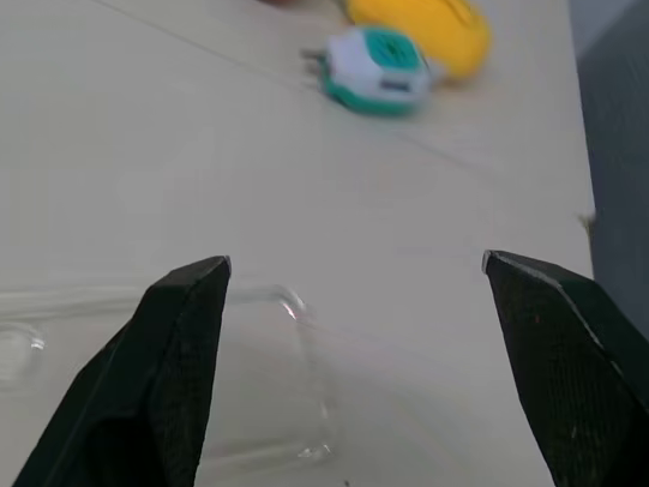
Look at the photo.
> Tell me how far into the scene point column 512, row 307 sits, measured from the camera.
About 92 mm from the camera.
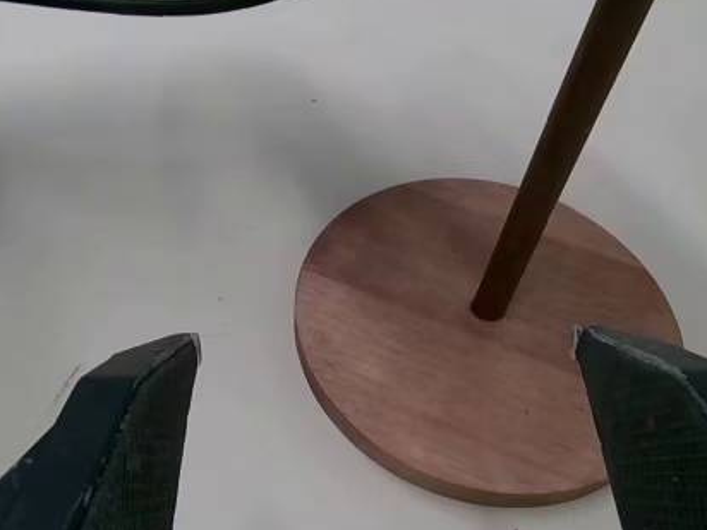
> Tell me how far into the scene point column 289, row 443 sits, measured from the camera.
About 214 mm from the camera.
